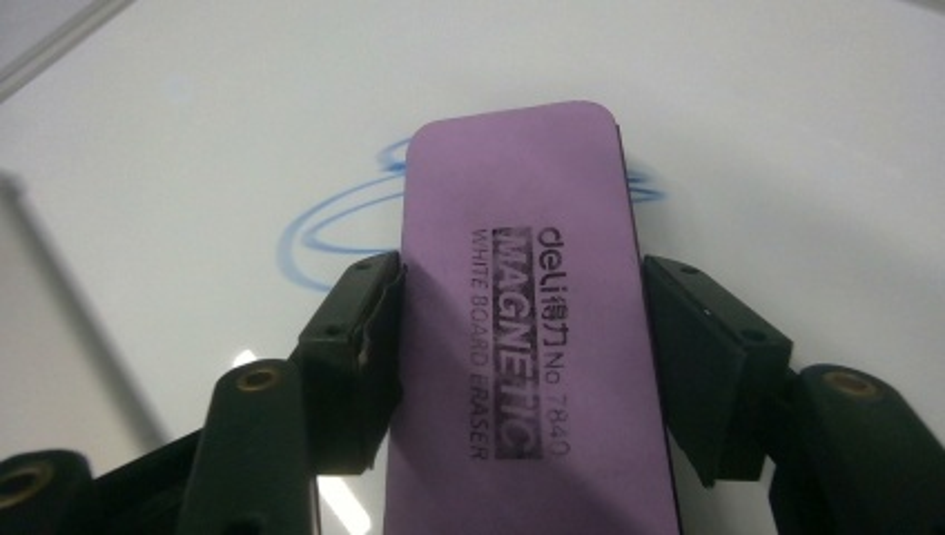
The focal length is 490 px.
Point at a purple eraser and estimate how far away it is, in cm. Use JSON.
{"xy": [529, 453], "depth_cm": 7.9}
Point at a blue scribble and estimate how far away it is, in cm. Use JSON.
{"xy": [304, 230], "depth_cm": 15.1}
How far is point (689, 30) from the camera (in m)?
0.150
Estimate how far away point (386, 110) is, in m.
0.163
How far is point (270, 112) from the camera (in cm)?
17.5
